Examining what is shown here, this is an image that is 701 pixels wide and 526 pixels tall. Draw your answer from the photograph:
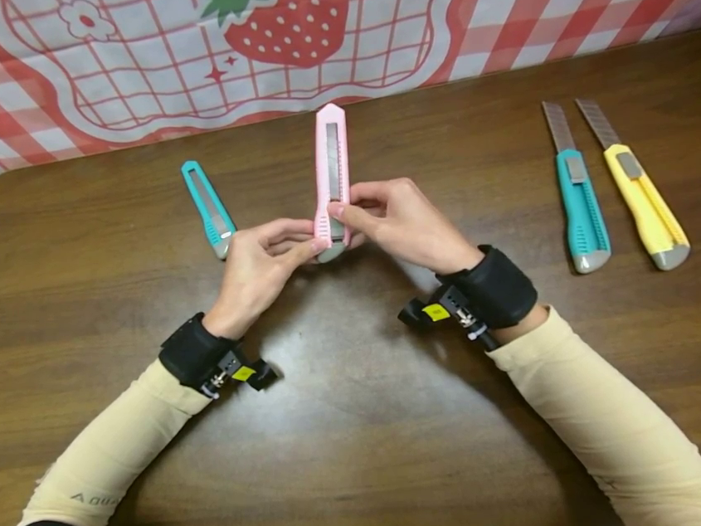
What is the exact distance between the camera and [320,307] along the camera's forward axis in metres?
0.446

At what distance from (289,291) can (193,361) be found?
149mm

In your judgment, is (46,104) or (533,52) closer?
(46,104)

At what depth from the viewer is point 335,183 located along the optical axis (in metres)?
0.372

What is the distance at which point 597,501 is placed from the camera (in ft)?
1.301

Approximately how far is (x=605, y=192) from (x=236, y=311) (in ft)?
1.398

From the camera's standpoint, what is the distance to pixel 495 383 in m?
0.424

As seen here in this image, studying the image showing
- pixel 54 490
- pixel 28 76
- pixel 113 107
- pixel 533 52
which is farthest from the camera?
pixel 533 52

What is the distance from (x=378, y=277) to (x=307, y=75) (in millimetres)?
279

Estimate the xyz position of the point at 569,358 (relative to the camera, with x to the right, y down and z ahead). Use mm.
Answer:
(160, 79, 338)

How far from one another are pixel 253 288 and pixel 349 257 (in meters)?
0.147

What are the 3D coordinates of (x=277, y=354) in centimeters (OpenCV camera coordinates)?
(-7.8, 10.9, 42.4)

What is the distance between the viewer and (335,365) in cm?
42.3

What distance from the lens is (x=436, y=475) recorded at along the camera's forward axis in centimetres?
39.3

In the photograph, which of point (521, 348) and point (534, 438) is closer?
point (521, 348)

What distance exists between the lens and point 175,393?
1.095ft

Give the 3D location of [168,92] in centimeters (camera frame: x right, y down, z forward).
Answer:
(-21.2, -22.2, 44.2)

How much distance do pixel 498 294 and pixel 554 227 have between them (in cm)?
21.2

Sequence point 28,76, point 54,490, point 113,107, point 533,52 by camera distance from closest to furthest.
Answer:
point 54,490
point 28,76
point 113,107
point 533,52

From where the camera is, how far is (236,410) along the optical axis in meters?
0.401

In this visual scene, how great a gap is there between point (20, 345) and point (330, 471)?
0.381m

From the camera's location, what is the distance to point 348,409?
407 millimetres

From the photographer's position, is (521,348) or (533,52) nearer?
(521,348)
